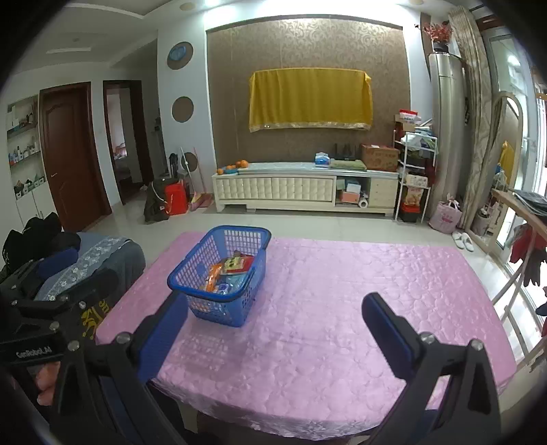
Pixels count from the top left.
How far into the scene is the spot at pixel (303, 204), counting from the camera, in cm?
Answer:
187.0 centimeters
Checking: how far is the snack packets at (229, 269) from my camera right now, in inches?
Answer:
21.1 inches
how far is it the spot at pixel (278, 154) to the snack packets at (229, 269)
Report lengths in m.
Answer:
1.741 meters
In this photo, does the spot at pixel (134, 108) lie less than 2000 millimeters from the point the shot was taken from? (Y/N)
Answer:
N
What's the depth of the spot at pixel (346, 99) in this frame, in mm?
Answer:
1561 millimeters
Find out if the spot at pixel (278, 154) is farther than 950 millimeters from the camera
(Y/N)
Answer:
Y
